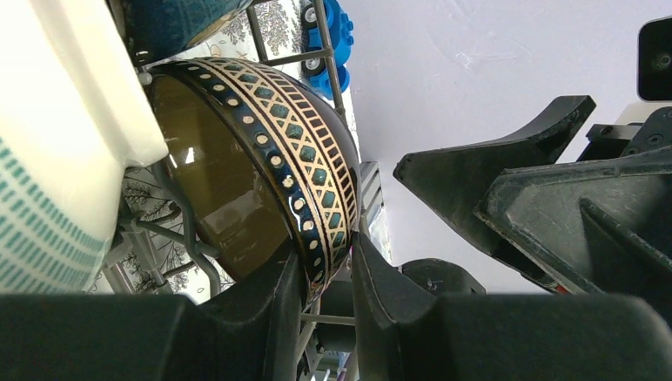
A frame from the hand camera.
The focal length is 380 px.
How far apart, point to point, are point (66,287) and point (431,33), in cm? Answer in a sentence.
Going straight from point (66,287) to point (431,33) covers 54.7 cm.
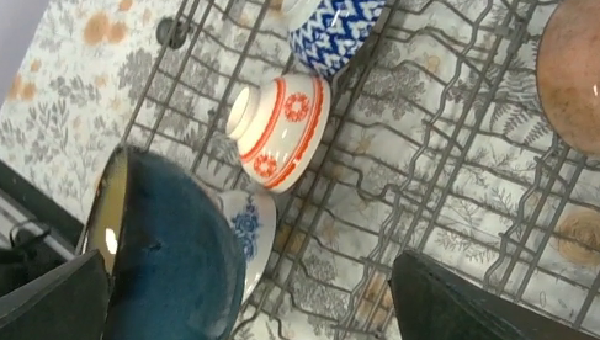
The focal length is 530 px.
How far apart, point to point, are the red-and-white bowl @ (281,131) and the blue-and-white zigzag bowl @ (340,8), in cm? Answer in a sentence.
Going straight from the red-and-white bowl @ (281,131) to the blue-and-white zigzag bowl @ (340,8) covers 11.1 cm.
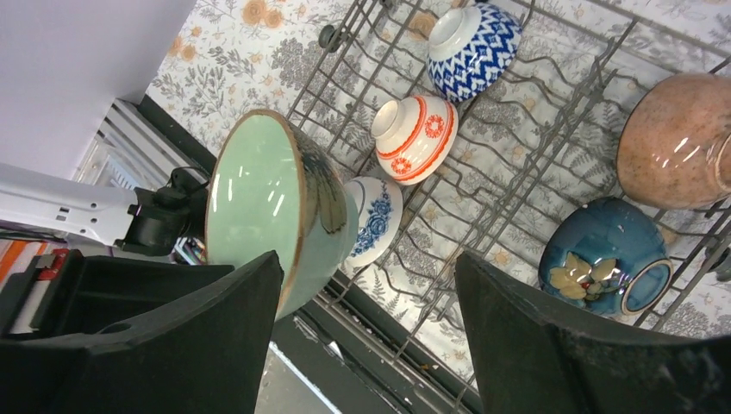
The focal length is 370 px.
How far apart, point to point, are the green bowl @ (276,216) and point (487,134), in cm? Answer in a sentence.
Going straight from the green bowl @ (276,216) to point (487,134) covers 32.9 cm.
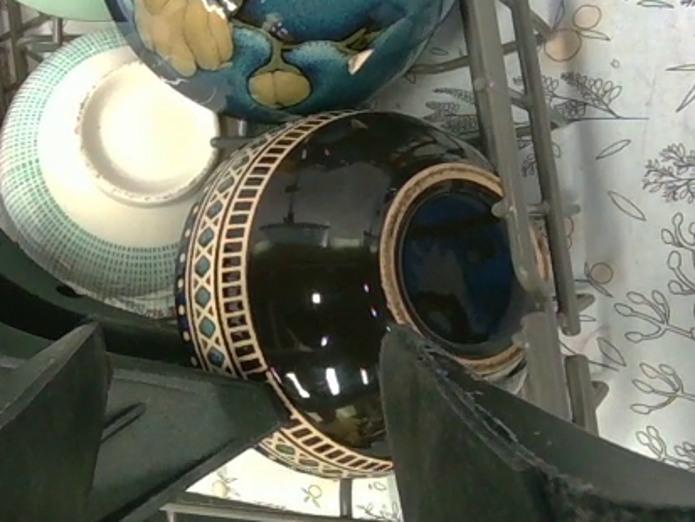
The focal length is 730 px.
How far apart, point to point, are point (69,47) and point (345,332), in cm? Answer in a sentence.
Going straight from point (69,47) to point (345,332) covers 15.3 cm.
